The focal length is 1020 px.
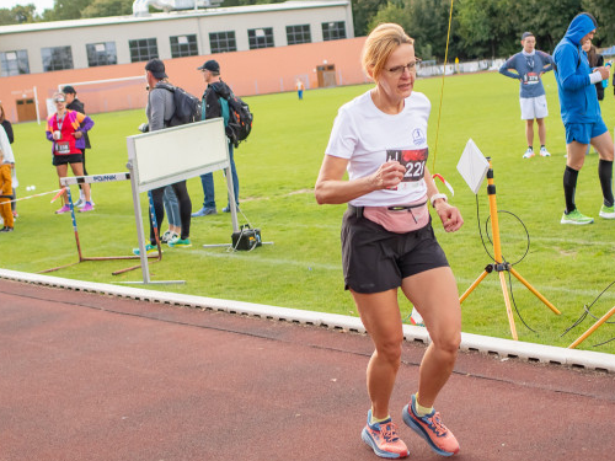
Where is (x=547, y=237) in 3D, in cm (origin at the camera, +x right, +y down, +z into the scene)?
(243, 7, 1021)

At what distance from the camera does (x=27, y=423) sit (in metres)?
6.40

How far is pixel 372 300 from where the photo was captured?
15.8 ft

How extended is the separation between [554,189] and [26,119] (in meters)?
63.9

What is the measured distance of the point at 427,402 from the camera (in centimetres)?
507

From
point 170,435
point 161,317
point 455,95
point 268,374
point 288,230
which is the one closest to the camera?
point 170,435

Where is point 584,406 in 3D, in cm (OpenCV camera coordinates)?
(152, 96, 548)

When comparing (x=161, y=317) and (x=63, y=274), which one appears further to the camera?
(x=63, y=274)

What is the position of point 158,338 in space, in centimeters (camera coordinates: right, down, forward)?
(-121, 88, 834)

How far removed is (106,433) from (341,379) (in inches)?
60.2

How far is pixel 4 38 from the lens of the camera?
79533mm

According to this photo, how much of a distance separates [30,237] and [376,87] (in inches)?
458

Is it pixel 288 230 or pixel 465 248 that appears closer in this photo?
pixel 465 248

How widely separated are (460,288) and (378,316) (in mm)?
3885

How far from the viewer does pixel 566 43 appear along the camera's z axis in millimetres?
10753

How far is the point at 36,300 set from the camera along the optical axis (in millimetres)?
10521

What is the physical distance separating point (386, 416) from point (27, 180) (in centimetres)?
2093

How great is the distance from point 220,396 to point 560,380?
7.03 ft

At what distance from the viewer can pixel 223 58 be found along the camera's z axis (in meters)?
78.6

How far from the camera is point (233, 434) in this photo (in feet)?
18.9

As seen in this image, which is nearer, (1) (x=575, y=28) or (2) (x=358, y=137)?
(2) (x=358, y=137)

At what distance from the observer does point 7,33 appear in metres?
79.5

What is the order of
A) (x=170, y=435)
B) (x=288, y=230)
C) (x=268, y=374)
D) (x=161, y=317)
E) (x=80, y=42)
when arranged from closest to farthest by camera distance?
1. (x=170, y=435)
2. (x=268, y=374)
3. (x=161, y=317)
4. (x=288, y=230)
5. (x=80, y=42)
